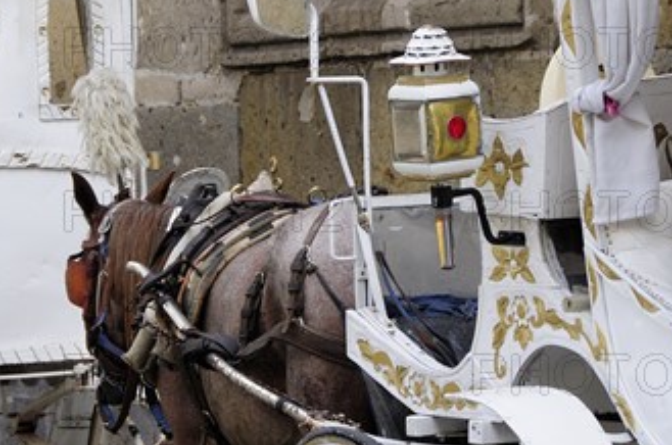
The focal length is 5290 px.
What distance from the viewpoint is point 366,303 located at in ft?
45.7

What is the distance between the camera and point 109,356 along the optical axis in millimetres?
16570

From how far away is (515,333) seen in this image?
12.8 m

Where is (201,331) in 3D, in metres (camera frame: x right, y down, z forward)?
(-0.38, 0.31, 14.93)

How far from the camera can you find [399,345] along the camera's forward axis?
13.5 metres

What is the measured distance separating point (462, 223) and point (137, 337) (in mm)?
1489

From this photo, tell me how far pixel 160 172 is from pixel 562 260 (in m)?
11.1

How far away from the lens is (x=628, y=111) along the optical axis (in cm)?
1223

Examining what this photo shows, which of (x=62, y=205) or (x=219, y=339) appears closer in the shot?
(x=219, y=339)

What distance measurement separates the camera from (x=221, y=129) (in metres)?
23.8

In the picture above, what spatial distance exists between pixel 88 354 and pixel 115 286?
1.83 metres

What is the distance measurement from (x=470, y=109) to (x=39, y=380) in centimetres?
662

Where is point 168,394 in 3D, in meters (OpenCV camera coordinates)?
(-0.49, 0.50, 15.47)

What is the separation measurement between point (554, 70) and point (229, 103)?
9.49 metres

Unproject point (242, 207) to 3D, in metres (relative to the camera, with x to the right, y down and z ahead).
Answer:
(-0.28, -0.05, 15.55)

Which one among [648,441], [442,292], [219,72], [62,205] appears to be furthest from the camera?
[219,72]

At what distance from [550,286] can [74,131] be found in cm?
622

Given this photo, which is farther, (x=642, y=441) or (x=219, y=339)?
(x=219, y=339)

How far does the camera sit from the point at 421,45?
504 inches

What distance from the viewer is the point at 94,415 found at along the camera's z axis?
1870cm

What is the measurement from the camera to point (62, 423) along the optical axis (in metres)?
19.0

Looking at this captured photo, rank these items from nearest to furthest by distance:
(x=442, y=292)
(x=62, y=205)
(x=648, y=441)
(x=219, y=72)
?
(x=648, y=441), (x=442, y=292), (x=62, y=205), (x=219, y=72)

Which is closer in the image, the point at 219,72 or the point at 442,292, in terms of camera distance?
the point at 442,292
